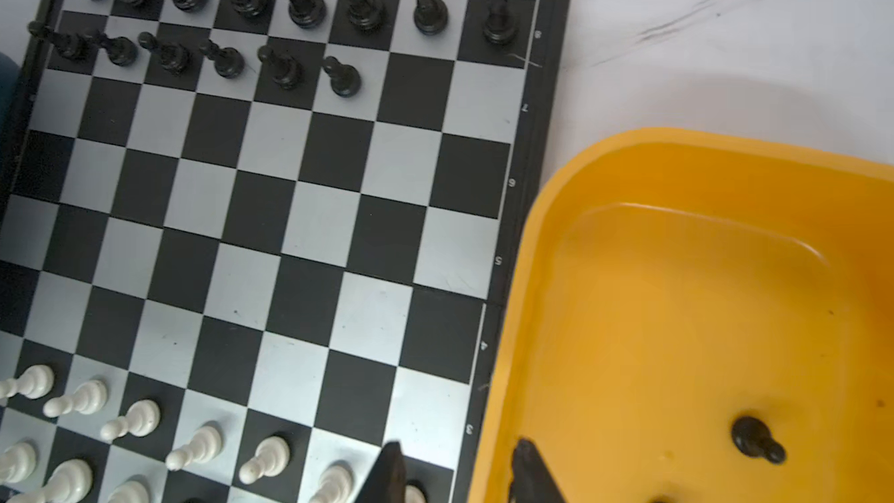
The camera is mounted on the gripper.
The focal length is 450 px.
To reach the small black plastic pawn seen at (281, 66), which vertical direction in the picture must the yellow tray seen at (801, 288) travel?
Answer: up
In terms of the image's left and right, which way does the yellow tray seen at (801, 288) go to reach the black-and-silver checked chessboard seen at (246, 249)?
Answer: left
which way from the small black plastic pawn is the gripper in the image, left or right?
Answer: right
